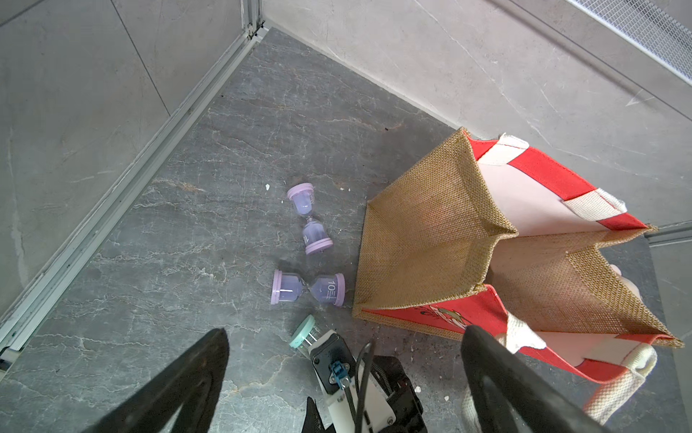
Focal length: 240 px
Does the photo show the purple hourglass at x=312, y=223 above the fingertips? Yes.
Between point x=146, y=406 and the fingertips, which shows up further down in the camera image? In the camera image, point x=146, y=406 appears further down.
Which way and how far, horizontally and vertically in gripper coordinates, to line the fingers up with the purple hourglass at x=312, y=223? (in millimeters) The gripper should go 52 mm left and 106 mm down.
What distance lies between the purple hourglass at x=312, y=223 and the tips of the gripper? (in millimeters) 292 mm, roughly.
